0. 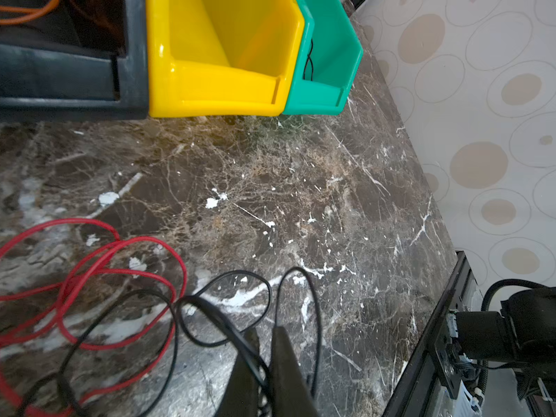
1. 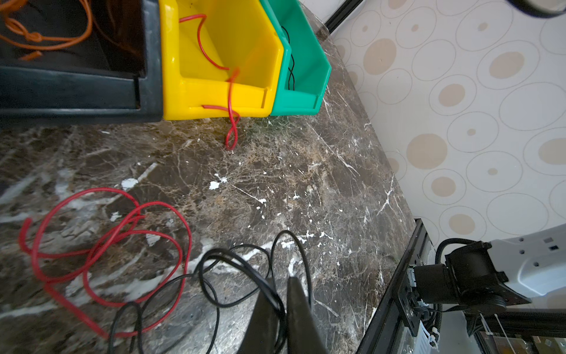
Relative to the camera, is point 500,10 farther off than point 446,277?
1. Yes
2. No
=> 1
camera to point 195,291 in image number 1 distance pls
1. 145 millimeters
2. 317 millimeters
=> 1
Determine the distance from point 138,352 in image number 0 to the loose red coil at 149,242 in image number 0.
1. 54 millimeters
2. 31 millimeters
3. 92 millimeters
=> 1
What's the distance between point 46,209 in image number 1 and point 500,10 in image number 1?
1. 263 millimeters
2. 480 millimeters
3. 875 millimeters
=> 3
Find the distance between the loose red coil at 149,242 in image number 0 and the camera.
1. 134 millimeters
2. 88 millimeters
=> 1
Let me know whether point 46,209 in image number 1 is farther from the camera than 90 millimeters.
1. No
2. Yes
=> 2
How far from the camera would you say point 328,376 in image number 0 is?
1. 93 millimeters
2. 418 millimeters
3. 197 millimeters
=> 3
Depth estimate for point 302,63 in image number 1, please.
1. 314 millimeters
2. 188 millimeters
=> 1
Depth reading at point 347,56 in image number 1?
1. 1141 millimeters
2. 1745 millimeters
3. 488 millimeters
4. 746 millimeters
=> 4
